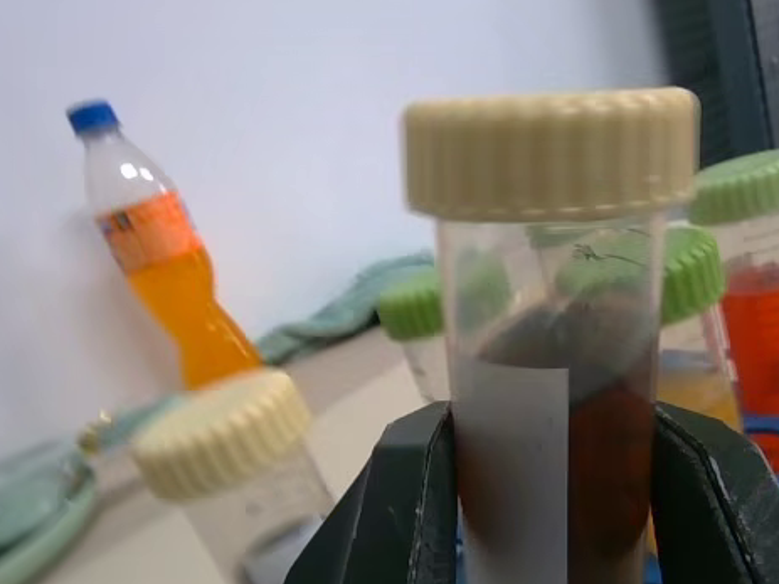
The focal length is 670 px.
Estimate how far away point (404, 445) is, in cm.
8.2
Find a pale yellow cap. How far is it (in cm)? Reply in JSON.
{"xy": [582, 153], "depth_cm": 6.6}
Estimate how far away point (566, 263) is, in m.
0.071
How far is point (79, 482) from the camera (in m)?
0.409
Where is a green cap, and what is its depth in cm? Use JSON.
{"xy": [695, 286], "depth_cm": 13.4}
